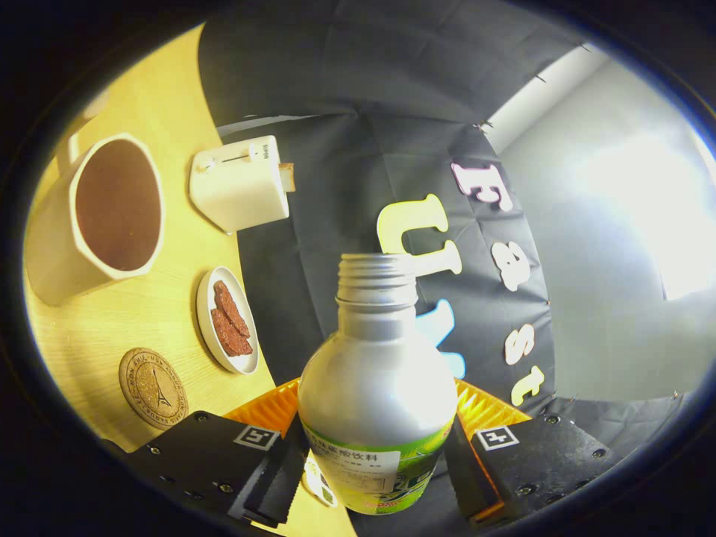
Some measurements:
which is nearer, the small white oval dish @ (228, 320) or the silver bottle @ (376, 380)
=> silver bottle
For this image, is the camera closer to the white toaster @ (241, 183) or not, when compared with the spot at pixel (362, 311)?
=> no
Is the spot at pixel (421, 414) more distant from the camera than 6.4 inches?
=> no
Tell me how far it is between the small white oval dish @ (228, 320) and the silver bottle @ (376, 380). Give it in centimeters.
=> 36.1
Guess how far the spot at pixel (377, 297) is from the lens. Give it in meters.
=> 0.080
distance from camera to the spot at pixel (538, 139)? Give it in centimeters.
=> 177.5
